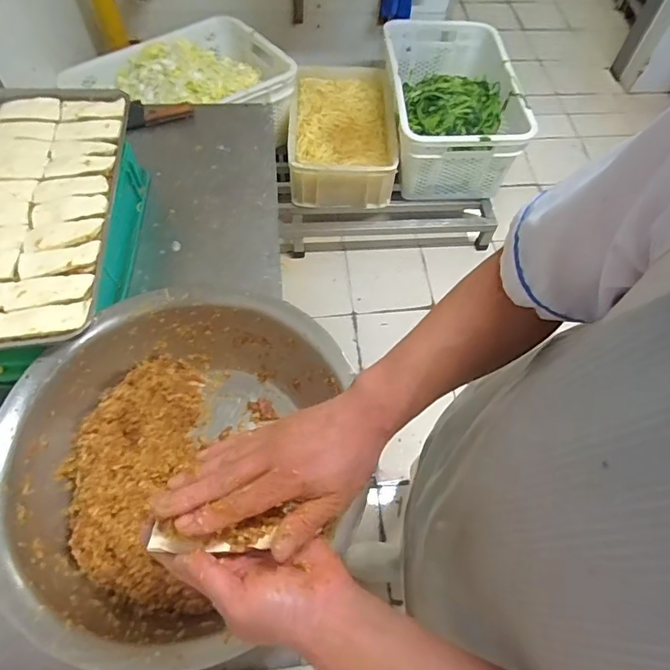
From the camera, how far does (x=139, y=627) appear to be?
58.4 cm

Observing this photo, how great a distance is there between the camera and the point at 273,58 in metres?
1.69

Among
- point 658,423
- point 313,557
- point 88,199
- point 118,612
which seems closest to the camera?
point 658,423

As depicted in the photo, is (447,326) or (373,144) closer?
(447,326)

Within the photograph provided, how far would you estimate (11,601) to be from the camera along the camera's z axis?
1.816ft

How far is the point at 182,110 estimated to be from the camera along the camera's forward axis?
3.549 ft

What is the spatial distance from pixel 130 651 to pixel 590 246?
59.0 cm

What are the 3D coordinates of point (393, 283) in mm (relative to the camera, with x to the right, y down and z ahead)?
(215, -188, 1760)

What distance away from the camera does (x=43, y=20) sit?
1463mm

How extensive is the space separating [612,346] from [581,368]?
29 millimetres

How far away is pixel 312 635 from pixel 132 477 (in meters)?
0.39

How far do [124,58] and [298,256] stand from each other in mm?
882

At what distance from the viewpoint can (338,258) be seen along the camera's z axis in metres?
1.88

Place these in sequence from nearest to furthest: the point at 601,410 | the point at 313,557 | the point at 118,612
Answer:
the point at 601,410, the point at 313,557, the point at 118,612

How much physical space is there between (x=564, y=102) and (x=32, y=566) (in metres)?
2.66

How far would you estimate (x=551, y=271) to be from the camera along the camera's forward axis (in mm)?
378

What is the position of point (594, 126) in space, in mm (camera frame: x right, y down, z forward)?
(1194, -958, 2152)

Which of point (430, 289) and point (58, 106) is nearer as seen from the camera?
point (58, 106)

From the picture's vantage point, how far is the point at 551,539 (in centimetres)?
32.1

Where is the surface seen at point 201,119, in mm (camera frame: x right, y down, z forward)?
(-304, -492, 1101)

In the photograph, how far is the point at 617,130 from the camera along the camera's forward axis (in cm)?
206.8

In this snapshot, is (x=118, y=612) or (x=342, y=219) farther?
(x=342, y=219)

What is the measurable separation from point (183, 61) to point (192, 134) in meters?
0.76
